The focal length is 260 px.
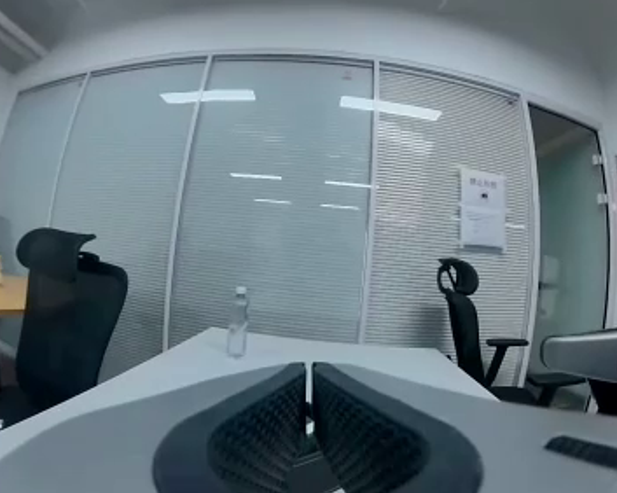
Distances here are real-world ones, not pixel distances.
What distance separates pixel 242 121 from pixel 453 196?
4.322 feet

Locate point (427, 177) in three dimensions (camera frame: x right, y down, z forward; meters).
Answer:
(0.682, -0.394, 1.403)

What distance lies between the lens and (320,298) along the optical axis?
4.491 ft

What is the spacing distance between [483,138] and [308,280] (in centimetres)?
140.2

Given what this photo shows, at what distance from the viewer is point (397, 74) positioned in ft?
4.754

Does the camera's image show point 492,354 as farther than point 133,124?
No

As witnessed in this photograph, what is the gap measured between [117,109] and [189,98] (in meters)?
0.576

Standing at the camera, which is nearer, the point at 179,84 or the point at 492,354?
the point at 492,354

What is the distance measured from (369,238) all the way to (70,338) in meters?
1.340

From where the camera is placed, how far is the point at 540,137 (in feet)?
4.927

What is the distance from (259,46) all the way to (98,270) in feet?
5.474

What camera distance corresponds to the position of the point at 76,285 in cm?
67.4

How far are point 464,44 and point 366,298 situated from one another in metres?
1.937

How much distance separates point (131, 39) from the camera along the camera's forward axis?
4.982 ft

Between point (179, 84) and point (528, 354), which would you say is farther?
point (179, 84)

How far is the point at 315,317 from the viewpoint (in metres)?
1.363

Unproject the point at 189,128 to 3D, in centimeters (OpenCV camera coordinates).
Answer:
(-72.9, -72.3, 144.3)

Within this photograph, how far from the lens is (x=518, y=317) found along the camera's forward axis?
134.3 cm

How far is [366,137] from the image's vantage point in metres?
1.422

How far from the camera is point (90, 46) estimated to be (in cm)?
152.4

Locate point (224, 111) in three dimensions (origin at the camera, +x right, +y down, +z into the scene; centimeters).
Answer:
(-51.1, -82.7, 144.9)
